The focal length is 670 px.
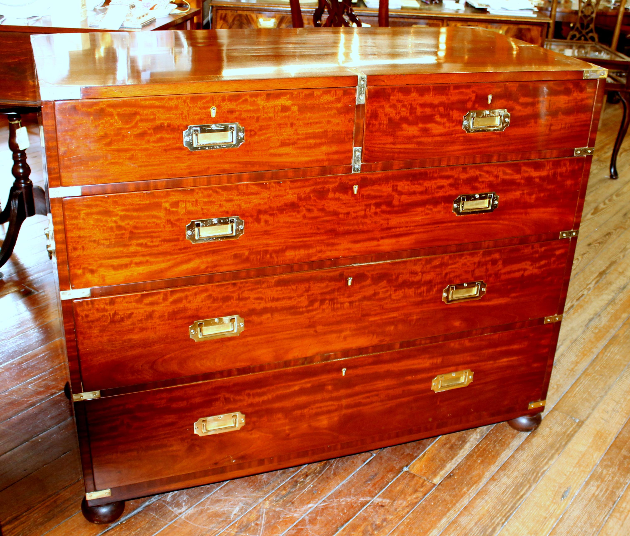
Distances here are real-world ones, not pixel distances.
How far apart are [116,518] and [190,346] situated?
0.45m

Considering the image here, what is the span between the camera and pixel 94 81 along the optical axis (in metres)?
1.19

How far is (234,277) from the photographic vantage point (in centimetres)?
138

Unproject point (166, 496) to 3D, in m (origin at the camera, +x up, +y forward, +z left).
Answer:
(-0.55, 1.60, 0.36)

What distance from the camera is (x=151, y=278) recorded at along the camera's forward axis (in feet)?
4.34

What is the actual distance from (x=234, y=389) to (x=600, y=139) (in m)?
3.64

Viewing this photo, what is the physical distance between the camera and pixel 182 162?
126cm

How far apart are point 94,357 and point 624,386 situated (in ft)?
5.15

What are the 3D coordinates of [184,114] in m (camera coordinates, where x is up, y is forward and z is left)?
(0.28, 1.22, 0.24)

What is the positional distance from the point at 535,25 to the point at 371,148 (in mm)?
2755

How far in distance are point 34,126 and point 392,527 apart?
12.2ft

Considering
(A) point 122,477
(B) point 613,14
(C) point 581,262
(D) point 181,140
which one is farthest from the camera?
(B) point 613,14

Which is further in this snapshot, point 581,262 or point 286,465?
point 581,262

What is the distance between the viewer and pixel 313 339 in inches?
59.4

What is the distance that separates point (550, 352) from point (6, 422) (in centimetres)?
147

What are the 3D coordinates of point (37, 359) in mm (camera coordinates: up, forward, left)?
(-284, 2084, 864)

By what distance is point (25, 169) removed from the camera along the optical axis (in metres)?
2.38

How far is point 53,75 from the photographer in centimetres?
120

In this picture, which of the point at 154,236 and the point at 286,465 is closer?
the point at 154,236

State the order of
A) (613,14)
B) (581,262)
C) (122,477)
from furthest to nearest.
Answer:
(613,14) → (581,262) → (122,477)

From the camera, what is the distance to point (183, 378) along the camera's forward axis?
1.44 metres

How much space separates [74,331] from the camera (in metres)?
1.30

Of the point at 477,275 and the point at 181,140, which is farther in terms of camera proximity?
the point at 477,275
